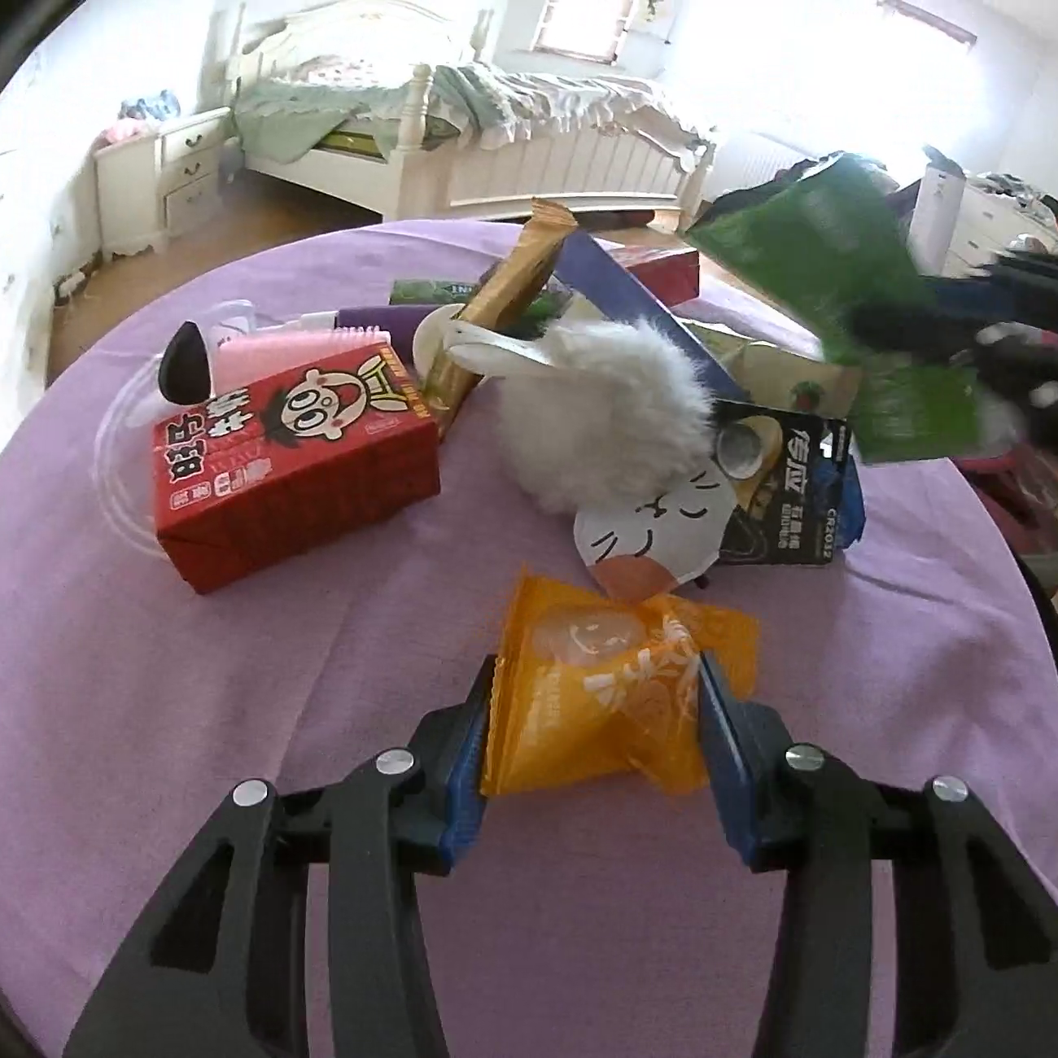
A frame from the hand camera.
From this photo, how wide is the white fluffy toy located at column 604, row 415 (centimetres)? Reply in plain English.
From the image, the width of the white fluffy toy located at column 604, row 415 is estimated at 6.7 centimetres.
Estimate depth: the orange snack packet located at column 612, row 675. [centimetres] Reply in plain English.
The orange snack packet located at column 612, row 675 appears at a camera distance of 10.4 centimetres.
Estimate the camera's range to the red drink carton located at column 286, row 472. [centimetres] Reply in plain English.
In camera coordinates, the red drink carton located at column 286, row 472 has a depth of 11.1 centimetres.
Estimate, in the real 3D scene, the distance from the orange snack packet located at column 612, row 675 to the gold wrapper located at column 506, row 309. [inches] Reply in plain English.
Taking depth into account, the orange snack packet located at column 612, row 675 and the gold wrapper located at column 506, row 309 are 5.0 inches apart.
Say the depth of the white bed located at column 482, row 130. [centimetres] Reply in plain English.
Along the camera's viewing axis, the white bed located at column 482, row 130 is 107.8 centimetres out.
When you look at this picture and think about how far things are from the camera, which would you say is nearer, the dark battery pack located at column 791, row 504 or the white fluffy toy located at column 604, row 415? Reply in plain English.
Measured from the camera, the closer of the dark battery pack located at column 791, row 504 and the white fluffy toy located at column 604, row 415 is the white fluffy toy.
